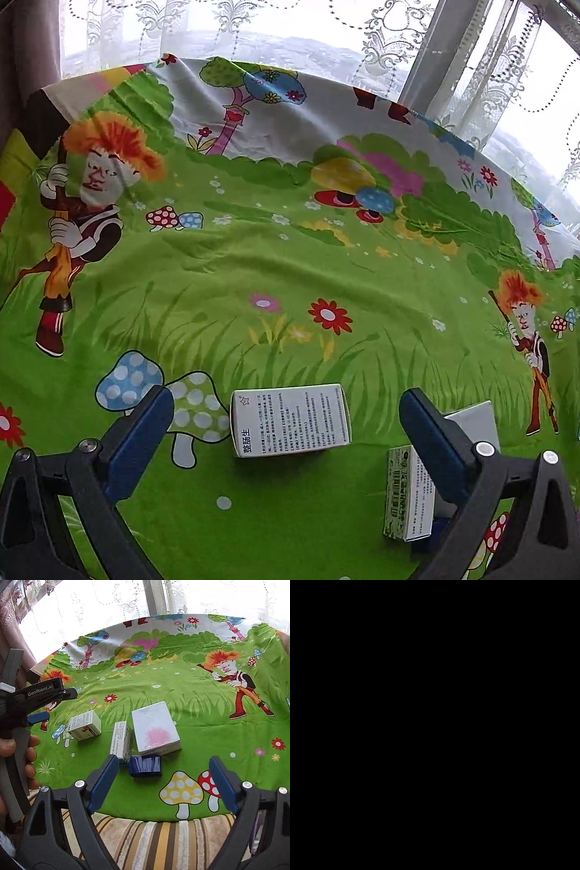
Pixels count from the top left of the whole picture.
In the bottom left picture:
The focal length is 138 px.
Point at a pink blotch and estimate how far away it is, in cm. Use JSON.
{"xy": [155, 729], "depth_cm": 21.9}
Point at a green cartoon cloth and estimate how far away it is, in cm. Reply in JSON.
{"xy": [206, 725], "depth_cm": 25.0}
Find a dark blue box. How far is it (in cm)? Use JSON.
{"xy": [145, 766], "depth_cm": 19.4}
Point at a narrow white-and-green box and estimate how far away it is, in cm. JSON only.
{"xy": [121, 741], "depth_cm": 21.6}
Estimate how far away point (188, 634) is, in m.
0.43
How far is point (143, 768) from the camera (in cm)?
19.1
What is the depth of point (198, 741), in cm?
23.3
